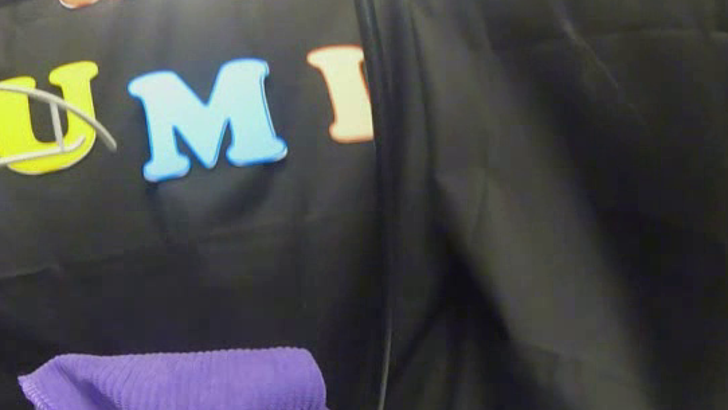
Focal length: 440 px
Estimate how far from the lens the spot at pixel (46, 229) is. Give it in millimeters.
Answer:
I'd say 812 millimeters.
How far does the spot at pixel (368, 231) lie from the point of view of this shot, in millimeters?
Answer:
Its depth is about 1158 millimeters.
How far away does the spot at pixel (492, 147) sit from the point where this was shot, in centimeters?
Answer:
Approximately 105.2 centimeters.
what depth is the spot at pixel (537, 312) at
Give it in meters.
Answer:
I'd estimate 0.848 meters.
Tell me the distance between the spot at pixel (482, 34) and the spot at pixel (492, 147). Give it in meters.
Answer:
They're about 0.343 meters apart.
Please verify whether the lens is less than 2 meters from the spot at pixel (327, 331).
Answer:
yes
